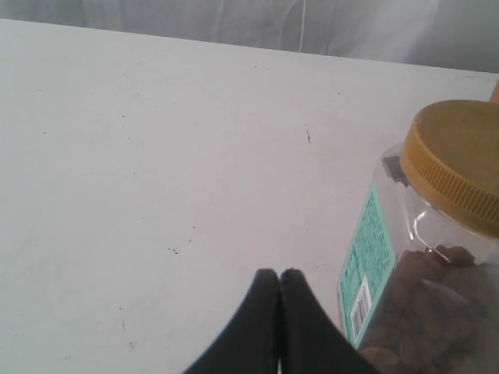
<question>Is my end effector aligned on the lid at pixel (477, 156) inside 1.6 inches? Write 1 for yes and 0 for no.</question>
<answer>0</answer>
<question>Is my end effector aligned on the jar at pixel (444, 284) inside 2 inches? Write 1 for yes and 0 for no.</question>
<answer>0</answer>
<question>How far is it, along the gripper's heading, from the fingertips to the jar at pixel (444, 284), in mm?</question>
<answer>Looks like 60 millimetres.</answer>
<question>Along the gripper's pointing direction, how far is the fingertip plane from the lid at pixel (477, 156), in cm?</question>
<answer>Around 7 centimetres to go.</answer>
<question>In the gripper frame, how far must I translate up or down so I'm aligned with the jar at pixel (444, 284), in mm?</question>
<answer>Shift 34 millimetres down.</answer>
